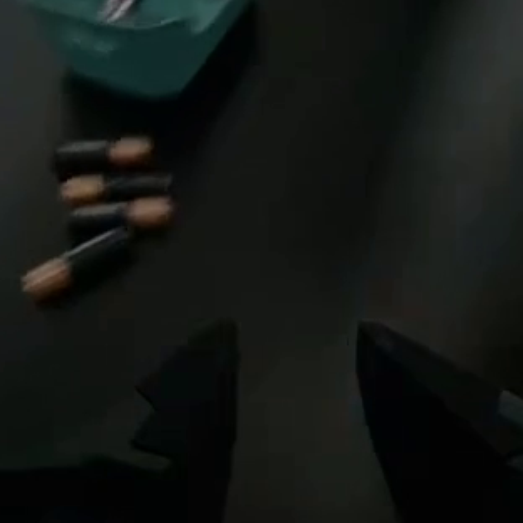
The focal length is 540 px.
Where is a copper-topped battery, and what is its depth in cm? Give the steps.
Position in the image: (91, 155)
Opposite edges: (54, 160), (152, 149)
Apparent size = sqrt((152 - 54)^2 + (160 - 149)^2) = 99 px
True size: about 5.2 cm
Depth = focal length * true size / apparent size = 540 * 5.2 / 99 = 28.4 cm
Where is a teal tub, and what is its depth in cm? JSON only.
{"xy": [143, 52], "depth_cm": 28.2}
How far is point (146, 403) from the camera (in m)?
0.072
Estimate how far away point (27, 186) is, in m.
0.285
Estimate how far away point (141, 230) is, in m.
0.273
